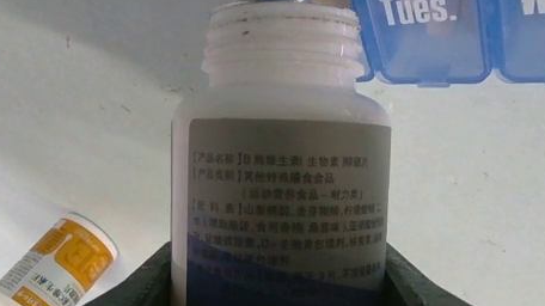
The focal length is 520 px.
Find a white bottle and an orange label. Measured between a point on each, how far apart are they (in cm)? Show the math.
White bottle: pixel (280, 135), depth ~ 9.9 cm
Orange label: pixel (83, 256), depth ~ 36.0 cm
Difference in the image plane ~ 15.5 cm
Depth difference = 36.0 - 9.9 = 26.1 cm
Straight-line distance = sqrt(difference in the image plane**2 + depth difference**2) = sqrt(15.5**2 + 26.1**2) = 30.4 cm
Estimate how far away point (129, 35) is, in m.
0.201
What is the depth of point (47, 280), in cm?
34.1
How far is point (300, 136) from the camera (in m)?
0.099
